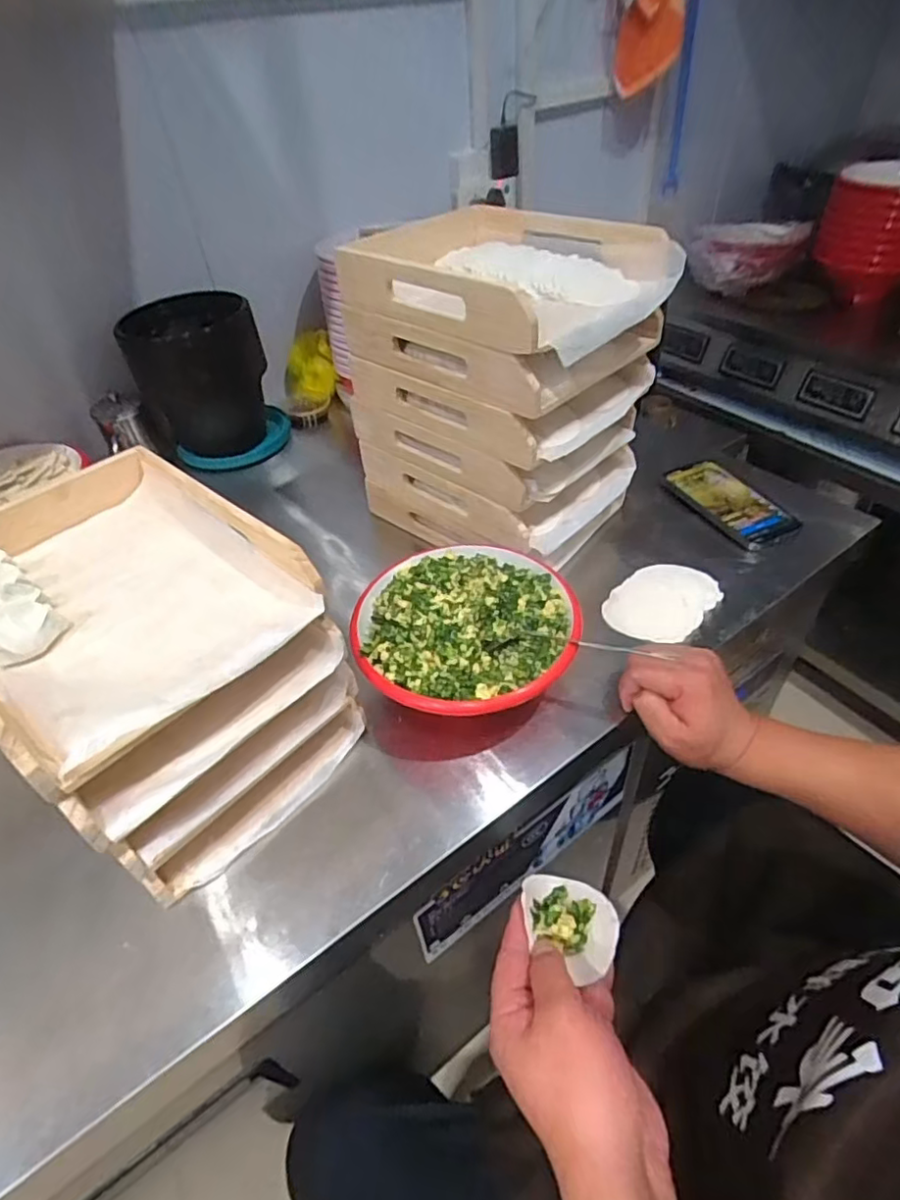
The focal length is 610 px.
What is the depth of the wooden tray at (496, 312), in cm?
57.9
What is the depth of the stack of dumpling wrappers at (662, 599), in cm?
62.5
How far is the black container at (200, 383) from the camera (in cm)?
85.8
